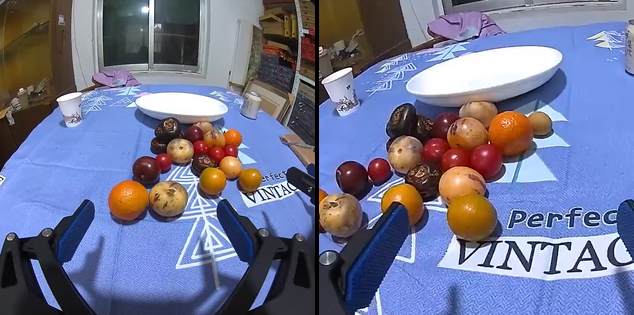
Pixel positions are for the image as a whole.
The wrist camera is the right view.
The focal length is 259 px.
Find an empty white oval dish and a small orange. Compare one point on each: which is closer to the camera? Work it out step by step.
Empty white oval dish: pixel (485, 75), depth ~ 46.7 cm
Small orange: pixel (471, 217), depth ~ 17.3 cm
Compare the depths: 17.3 < 46.7
Closer: small orange
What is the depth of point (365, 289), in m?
0.06
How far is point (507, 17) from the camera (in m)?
1.48
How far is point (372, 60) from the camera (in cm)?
120.1
